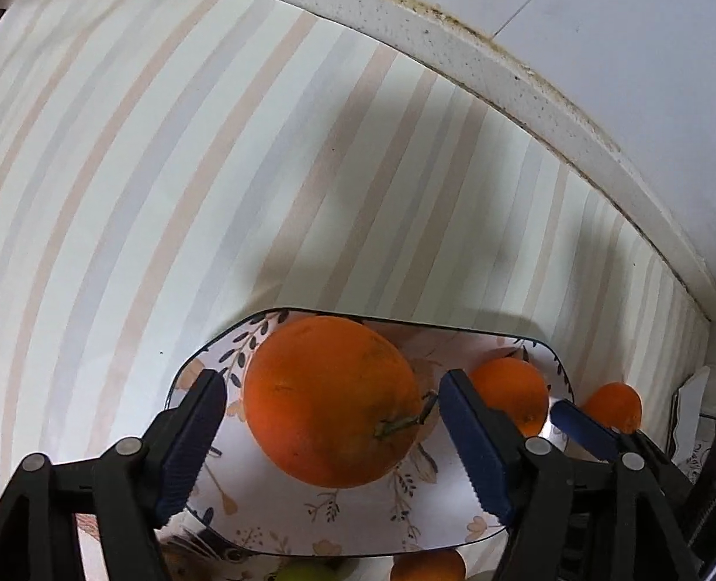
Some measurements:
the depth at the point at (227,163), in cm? 19.5 centimetres
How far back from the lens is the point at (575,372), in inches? 10.3 inches
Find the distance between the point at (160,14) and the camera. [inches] 7.0 inches
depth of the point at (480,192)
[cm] 23.7 centimetres
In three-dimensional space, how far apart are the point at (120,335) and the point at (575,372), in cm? 34.1 centimetres
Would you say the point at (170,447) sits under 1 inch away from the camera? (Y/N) N
